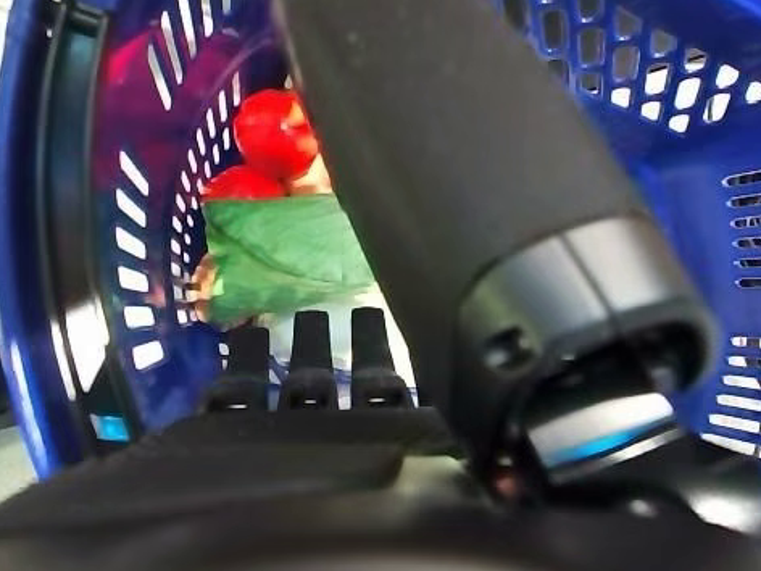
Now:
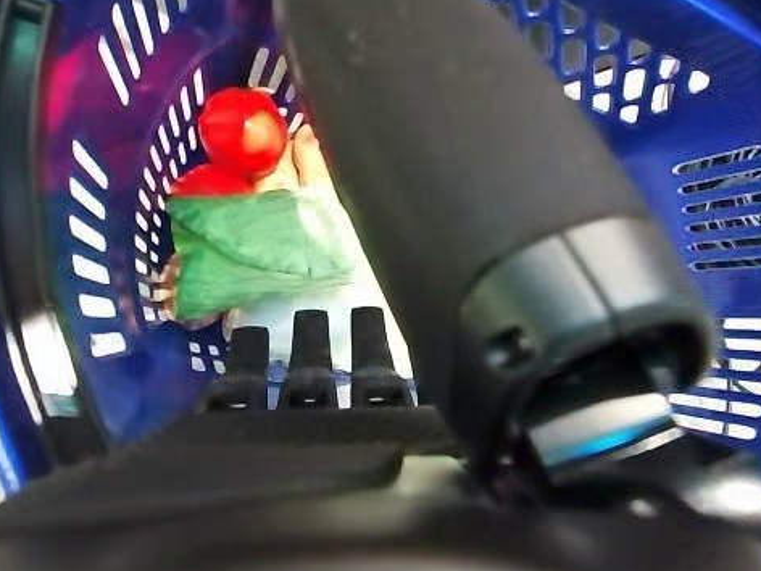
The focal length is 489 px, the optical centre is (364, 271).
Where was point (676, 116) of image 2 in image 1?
[728, 127]
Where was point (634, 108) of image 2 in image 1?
[684, 118]
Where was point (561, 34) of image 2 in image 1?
[615, 41]
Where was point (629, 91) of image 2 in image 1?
[681, 100]
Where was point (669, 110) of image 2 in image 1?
[722, 120]
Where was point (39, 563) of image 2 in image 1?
on the gripper
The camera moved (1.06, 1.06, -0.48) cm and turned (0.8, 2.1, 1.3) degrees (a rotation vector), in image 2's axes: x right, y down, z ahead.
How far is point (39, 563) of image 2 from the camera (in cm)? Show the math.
Match in image 1: it moves with the camera, so can't triangulate
Depth by eye: about 4.9 cm
